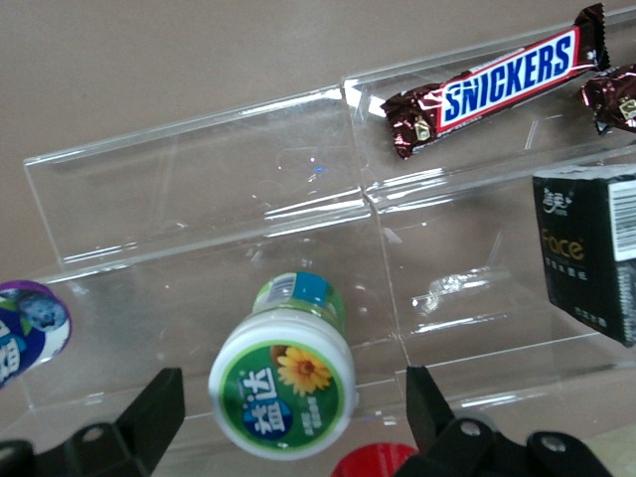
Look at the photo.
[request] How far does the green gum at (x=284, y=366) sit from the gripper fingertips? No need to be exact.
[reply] 2 centimetres
